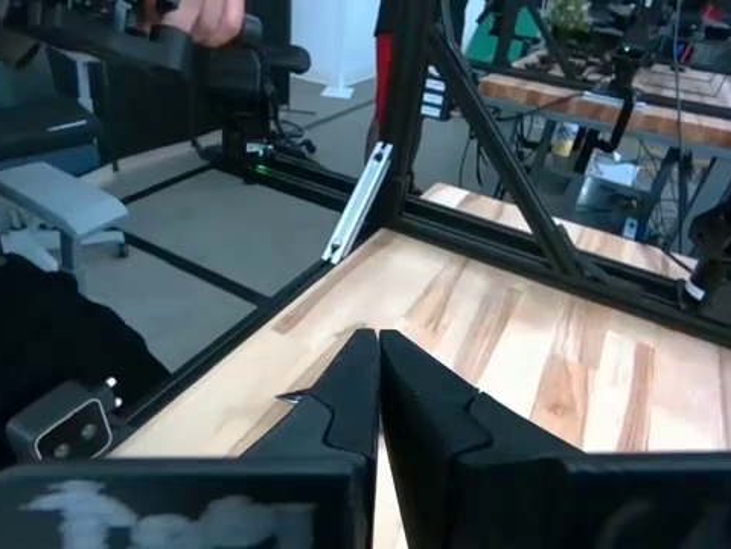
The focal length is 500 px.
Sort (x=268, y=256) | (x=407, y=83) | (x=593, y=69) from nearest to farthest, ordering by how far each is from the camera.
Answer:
(x=407, y=83)
(x=593, y=69)
(x=268, y=256)

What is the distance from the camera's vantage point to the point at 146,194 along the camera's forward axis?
7.849ft

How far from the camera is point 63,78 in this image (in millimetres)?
1613

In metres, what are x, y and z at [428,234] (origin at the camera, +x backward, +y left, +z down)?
(-0.604, -0.075, -0.049)

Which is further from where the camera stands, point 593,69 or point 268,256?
point 268,256

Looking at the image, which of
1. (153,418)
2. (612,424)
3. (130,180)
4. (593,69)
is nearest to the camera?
(153,418)

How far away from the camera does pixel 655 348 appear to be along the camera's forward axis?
48.5 centimetres

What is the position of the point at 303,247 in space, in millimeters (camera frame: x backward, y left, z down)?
(-2143, 269, -116)

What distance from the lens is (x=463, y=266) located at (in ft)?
1.88

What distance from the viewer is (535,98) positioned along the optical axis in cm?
144.3

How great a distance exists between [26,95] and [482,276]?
5.833 feet

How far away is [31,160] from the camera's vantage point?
1.37 metres

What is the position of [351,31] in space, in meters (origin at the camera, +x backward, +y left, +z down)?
(-3.883, 0.118, -1.911)

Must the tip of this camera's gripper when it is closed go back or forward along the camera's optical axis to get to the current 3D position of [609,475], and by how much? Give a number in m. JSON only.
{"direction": "back", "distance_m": 0.073}

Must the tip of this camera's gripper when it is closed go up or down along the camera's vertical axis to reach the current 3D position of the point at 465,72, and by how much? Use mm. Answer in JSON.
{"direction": "up", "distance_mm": 222}

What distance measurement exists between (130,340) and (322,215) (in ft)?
5.77

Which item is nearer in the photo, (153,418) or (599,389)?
(153,418)

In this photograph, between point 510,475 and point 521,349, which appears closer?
point 510,475

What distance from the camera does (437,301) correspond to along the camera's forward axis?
1.677 feet

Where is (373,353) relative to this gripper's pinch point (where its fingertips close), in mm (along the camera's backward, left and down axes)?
(17, 4, -3)

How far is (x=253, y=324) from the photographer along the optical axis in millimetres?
447

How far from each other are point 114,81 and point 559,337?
257.5 centimetres

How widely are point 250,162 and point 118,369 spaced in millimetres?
333

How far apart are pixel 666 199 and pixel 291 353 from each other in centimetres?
246.3

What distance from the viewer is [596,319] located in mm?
515

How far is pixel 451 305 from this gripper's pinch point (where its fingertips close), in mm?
405

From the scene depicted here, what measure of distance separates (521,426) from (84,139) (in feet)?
5.62
